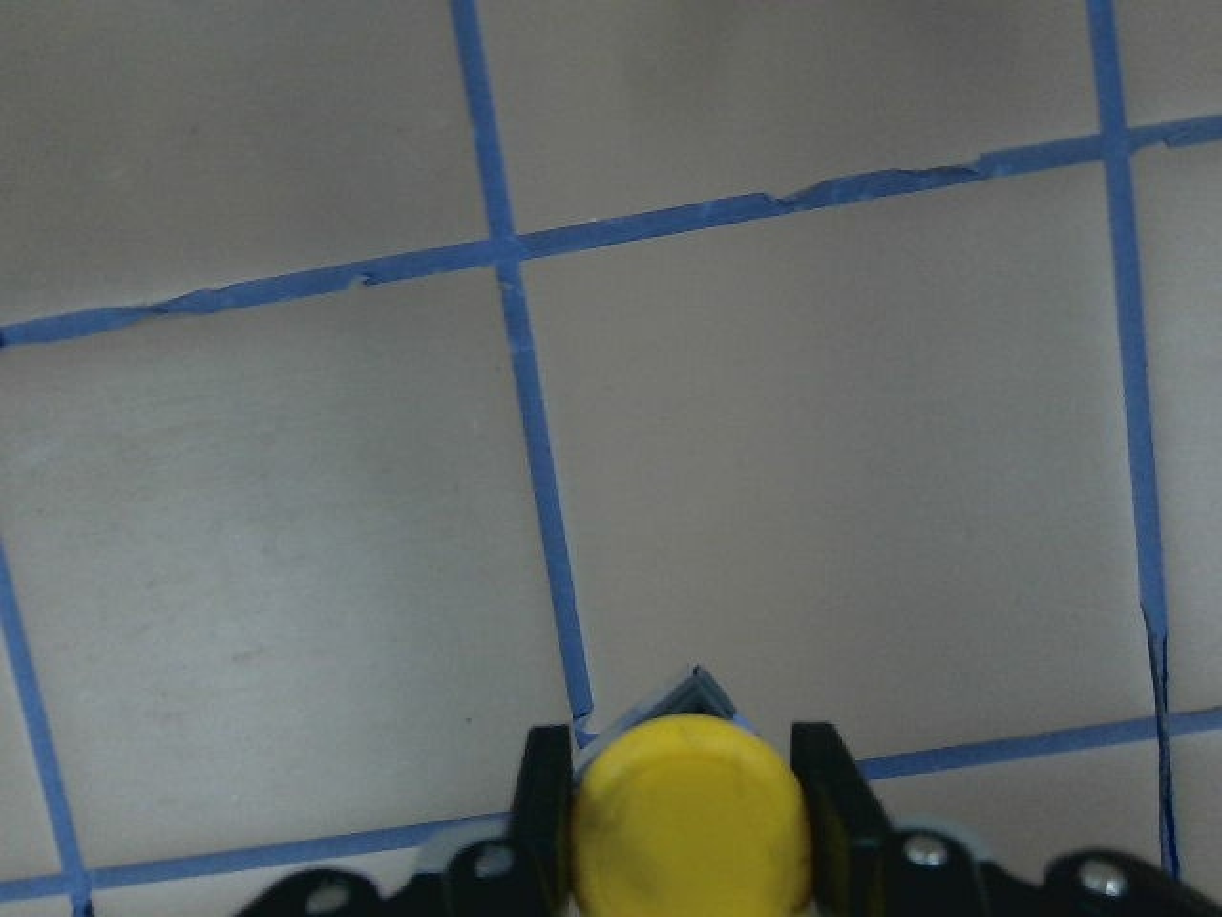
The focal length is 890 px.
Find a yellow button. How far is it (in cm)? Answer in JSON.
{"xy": [690, 812], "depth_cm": 13.5}
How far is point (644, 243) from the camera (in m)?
0.349
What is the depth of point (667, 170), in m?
0.345
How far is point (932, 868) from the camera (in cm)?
10.8
